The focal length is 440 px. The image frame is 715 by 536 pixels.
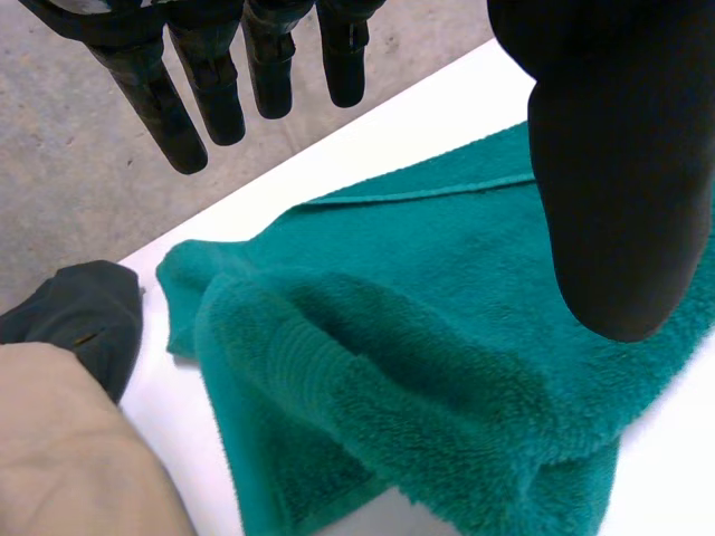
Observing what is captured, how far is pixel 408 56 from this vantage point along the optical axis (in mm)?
693

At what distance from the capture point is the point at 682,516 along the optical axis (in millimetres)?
146

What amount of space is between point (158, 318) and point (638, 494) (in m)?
0.35

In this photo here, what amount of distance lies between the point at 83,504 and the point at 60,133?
475 millimetres

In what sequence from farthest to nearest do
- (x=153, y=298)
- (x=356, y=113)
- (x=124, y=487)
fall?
(x=356, y=113)
(x=153, y=298)
(x=124, y=487)

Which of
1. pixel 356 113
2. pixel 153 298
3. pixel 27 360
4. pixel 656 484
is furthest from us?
pixel 356 113

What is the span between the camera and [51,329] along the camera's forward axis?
357 mm

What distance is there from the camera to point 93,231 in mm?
558

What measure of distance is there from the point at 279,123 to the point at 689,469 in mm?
599

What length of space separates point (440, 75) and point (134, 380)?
62.6cm

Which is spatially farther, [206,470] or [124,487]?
[206,470]

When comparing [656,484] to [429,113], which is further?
[429,113]

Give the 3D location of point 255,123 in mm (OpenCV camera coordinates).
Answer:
(-145, -208, 613)

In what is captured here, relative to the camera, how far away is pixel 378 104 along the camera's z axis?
27.26 inches

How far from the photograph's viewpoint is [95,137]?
0.53 metres

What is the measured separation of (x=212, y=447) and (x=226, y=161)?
18.08 inches

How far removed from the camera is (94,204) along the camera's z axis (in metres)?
0.55

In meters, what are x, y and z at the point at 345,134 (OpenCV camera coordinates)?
(-0.019, -0.201, 0.640)

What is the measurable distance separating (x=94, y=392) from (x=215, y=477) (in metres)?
0.09

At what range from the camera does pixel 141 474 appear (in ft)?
0.67

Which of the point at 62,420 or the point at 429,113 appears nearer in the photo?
the point at 62,420

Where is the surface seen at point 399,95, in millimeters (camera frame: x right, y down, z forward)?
(65, -281, 696)

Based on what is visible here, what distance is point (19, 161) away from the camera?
50.0 centimetres
